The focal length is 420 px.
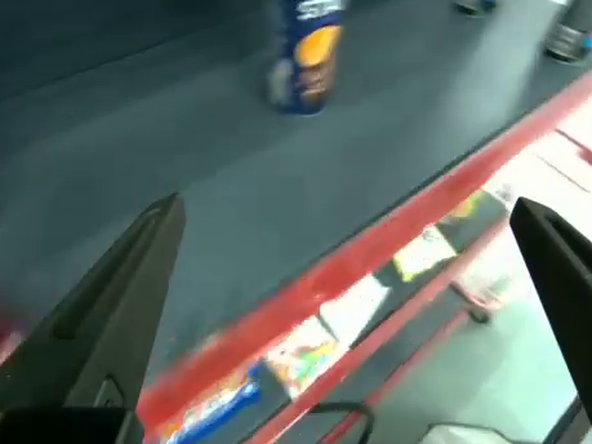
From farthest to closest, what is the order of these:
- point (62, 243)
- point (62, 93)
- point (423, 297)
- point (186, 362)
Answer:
1. point (423, 297)
2. point (62, 93)
3. point (62, 243)
4. point (186, 362)

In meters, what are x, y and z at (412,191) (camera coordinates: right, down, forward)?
(0.115, -0.030, 0.414)

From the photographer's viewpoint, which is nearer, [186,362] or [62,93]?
[186,362]

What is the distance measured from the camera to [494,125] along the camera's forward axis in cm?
47.3

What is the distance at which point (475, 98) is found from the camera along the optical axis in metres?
0.506

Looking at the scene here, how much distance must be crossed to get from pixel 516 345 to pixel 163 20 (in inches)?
53.44

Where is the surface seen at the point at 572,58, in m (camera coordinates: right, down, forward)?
(0.376, -0.222, 0.556)

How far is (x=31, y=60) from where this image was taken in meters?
0.411

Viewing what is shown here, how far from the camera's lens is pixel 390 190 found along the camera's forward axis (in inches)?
16.29

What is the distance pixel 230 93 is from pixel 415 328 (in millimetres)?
932

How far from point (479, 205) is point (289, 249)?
28.42 inches

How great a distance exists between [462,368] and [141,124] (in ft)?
3.870

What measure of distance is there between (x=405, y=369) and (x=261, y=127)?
91.9 cm

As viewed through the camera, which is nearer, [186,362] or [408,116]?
[186,362]

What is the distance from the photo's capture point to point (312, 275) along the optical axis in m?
0.359

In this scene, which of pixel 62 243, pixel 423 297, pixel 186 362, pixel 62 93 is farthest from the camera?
pixel 423 297

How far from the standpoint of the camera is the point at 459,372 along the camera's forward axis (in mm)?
1256

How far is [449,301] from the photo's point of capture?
1254 millimetres

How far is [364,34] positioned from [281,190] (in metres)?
0.312

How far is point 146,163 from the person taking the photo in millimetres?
437

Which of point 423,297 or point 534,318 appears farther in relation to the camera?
point 534,318

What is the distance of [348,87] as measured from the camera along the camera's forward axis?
0.515m

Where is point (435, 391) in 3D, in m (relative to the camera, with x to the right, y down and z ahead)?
(0.412, 0.501, 1.218)
